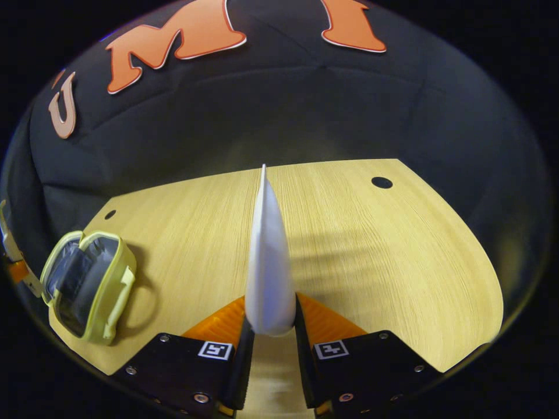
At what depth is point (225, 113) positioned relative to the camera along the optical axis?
381 mm

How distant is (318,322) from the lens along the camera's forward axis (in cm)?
8.9

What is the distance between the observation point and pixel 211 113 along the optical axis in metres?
0.38

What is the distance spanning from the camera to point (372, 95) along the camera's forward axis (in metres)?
0.36

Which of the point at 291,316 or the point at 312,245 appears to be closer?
the point at 291,316

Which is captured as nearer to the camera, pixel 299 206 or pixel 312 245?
pixel 312 245

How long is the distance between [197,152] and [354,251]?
0.48 metres

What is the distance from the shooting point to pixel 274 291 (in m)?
0.10

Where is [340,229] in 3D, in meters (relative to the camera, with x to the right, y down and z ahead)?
(0.111, 0.041, 0.328)

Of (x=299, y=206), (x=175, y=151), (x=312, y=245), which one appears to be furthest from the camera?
(x=175, y=151)

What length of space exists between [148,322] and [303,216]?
1.218ft

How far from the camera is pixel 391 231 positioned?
303 millimetres

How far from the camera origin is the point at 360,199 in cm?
38.7

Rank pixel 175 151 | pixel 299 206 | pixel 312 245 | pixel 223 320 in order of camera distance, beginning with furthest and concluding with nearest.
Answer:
pixel 175 151 > pixel 299 206 > pixel 312 245 > pixel 223 320

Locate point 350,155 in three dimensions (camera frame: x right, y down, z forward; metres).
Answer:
(0.219, -0.187, 0.522)

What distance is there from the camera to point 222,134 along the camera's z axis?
0.43 m

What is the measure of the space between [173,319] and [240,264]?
0.16 m

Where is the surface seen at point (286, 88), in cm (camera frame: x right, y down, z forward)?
(2.1, -31.4, 34.5)

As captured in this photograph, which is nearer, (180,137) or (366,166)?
(180,137)

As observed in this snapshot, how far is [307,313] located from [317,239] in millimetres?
222

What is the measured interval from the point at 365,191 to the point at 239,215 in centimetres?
29.8

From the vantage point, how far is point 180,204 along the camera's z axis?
0.46 m

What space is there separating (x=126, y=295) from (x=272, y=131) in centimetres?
53.0
